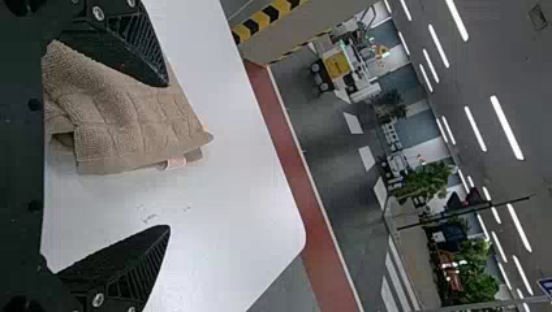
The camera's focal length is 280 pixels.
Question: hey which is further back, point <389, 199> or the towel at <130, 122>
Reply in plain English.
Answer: Point <389, 199> is further.

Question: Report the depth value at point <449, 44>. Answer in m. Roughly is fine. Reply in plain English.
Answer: 6.6 metres from the camera.

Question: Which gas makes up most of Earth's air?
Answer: Nitrogen

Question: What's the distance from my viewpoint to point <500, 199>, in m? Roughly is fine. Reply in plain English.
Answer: 7.8 metres or so.

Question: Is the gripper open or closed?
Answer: It's open

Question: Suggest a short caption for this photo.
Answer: Brown towel on a white table

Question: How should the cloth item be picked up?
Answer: Pinch several layers of the towel together so that it stays folded when lifted.

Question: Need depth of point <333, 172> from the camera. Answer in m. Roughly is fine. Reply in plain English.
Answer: The camera is 4.2 metres from point <333, 172>.

